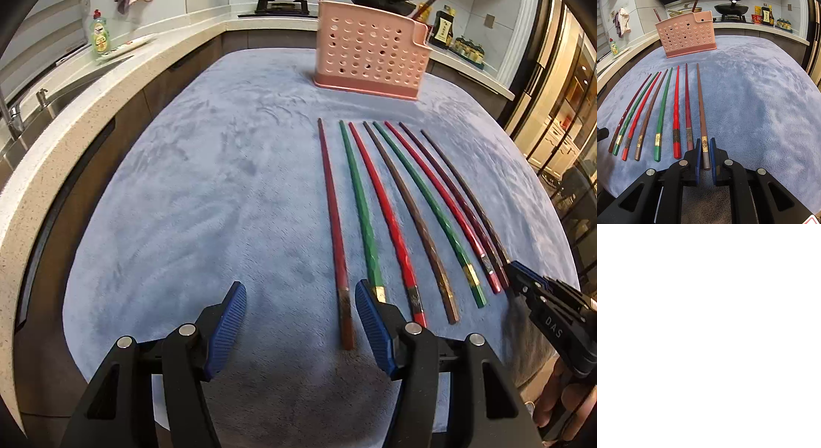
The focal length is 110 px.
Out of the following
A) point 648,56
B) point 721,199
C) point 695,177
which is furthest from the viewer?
point 648,56

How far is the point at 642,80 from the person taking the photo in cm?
26.3

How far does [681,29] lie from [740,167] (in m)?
0.369

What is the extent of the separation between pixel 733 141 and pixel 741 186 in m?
0.072

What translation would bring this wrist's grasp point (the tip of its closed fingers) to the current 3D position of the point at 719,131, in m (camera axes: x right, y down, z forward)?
(0.015, -0.017, 0.004)

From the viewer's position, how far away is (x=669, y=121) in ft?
0.503

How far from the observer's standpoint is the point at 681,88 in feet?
0.655

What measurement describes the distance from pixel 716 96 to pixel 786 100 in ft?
0.392

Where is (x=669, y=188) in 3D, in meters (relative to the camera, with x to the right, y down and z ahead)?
(-0.022, 0.043, 0.045)

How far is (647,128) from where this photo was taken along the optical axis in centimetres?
15.0

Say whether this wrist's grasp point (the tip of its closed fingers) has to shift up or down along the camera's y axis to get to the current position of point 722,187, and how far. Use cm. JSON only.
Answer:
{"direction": "down", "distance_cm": 3.6}

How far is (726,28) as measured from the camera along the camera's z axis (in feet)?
1.985

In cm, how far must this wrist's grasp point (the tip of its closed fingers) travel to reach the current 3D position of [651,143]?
8.0

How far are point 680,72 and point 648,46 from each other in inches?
23.54

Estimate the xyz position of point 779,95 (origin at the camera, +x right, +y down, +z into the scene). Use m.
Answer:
(0.121, -0.028, 0.153)

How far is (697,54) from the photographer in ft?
0.991

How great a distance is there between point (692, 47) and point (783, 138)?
35.0 cm

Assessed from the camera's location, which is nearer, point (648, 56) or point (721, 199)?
point (721, 199)

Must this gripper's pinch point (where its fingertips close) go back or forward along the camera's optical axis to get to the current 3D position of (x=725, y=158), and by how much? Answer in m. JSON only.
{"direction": "back", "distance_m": 0.046}

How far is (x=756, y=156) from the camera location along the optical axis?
10.3 centimetres

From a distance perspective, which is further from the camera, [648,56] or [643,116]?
[648,56]

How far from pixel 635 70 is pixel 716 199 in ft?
1.592

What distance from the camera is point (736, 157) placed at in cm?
10.8

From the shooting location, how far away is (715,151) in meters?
0.089

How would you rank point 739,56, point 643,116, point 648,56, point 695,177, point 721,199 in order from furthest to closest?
point 648,56, point 739,56, point 643,116, point 721,199, point 695,177

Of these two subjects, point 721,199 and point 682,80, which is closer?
point 721,199

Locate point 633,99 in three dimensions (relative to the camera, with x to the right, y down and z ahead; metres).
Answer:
(-0.179, -0.031, 0.206)
